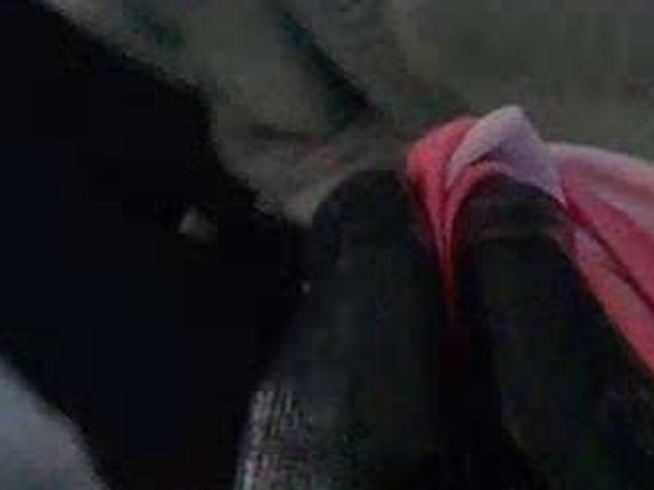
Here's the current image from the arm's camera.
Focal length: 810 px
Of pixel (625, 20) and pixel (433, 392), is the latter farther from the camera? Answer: No
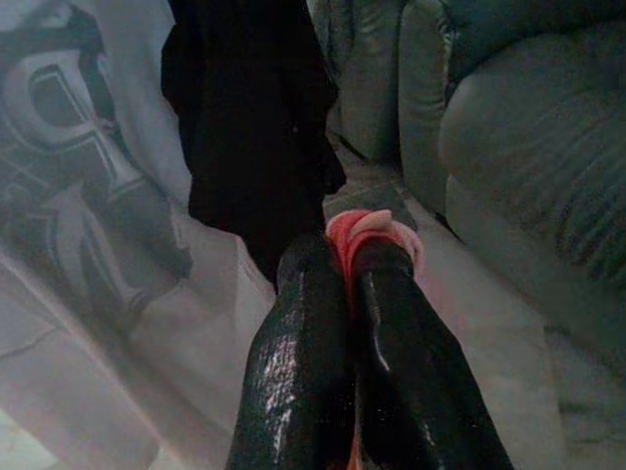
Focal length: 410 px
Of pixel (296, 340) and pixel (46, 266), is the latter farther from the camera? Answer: Yes
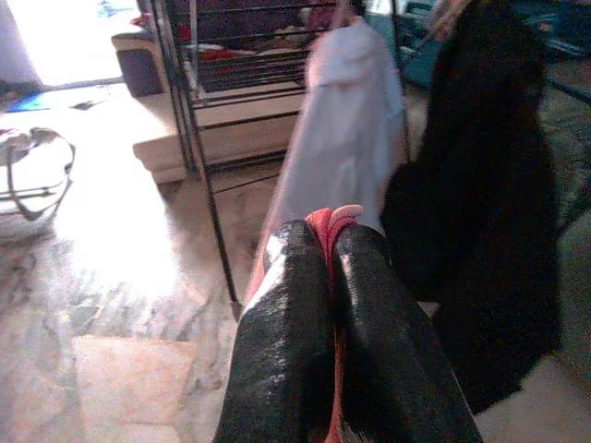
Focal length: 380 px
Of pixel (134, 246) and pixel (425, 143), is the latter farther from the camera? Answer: No
